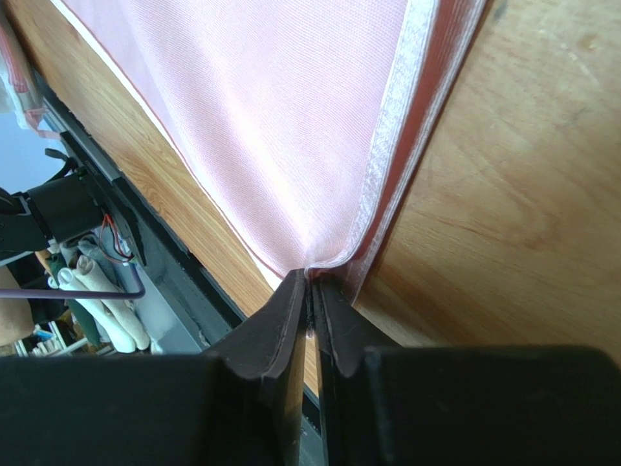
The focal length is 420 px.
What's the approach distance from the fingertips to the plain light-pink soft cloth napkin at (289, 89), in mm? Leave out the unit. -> 24
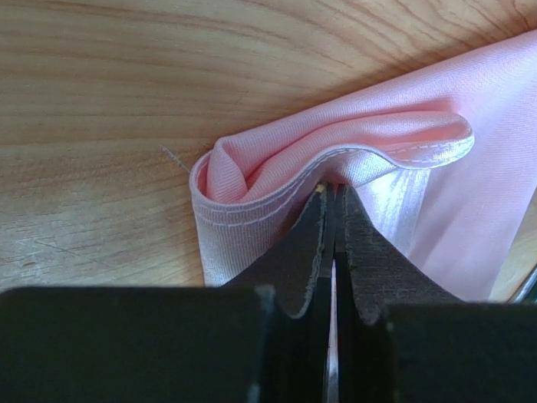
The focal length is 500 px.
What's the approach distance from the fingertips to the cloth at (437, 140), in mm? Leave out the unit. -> 14
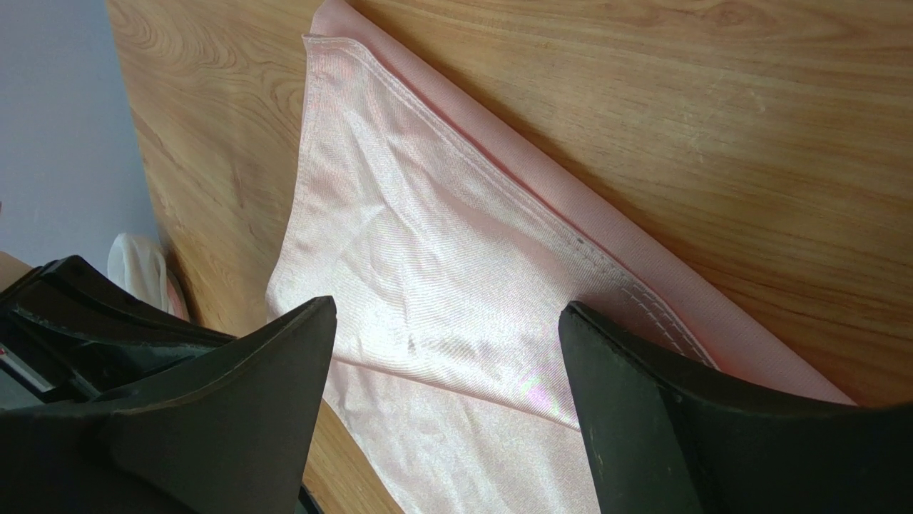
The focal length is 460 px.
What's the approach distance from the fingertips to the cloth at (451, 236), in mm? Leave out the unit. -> 39
